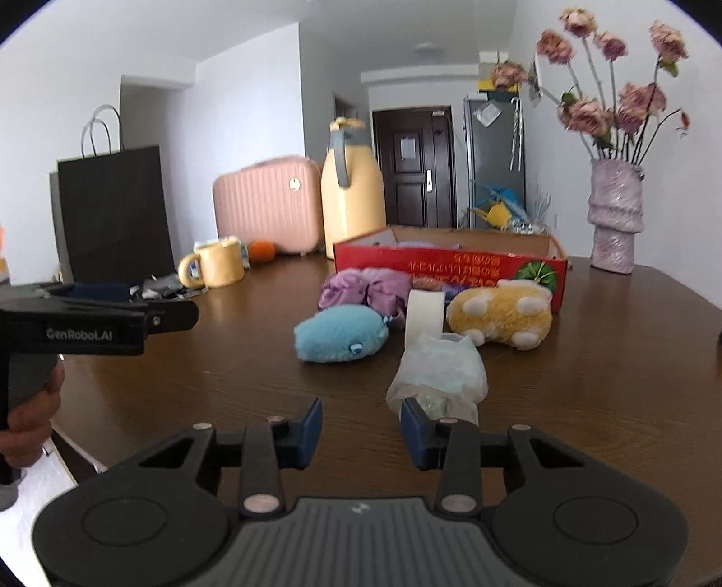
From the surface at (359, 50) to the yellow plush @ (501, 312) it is four thousand two hundred eighty-five millimetres.
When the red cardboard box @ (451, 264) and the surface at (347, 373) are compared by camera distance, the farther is the red cardboard box @ (451, 264).
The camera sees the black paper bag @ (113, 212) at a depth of five hundred thirteen millimetres.
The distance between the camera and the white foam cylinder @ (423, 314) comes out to two hundred ninety-seven millimetres.
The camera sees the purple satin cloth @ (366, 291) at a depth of three hundred seventy-six millimetres.
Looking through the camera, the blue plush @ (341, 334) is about two hundred ninety-seven millimetres away.
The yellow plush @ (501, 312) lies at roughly two hundred ninety-one millimetres from the camera.
